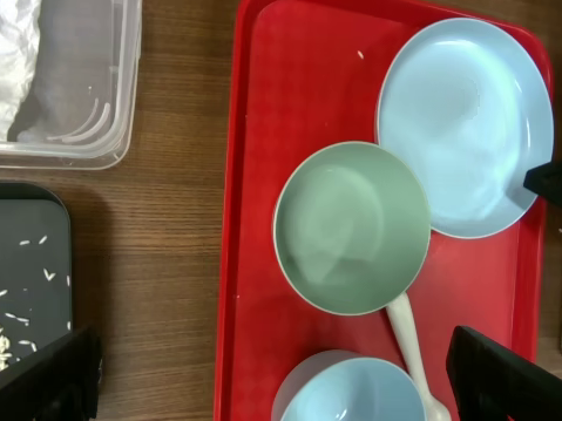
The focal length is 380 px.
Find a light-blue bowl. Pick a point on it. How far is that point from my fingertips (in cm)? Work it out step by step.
Where the fingertips would meet: pixel (274, 345), depth: about 9.5 cm
Light-blue bowl: pixel (346, 386), depth: about 29.6 cm
Ahead = object depth - fingertip depth = 29.6 - 9.5 = 20.1 cm
Right of the fingertips: about 5.4 cm
Down from the fingertips: about 10.4 cm
Distance = sqrt(ahead^2 + right^2 + down^2) = sqrt(20.1^2 + 5.4^2 + 10.4^2) = 23.3 cm
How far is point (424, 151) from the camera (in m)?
0.326
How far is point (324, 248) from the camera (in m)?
0.301
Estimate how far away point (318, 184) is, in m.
0.297
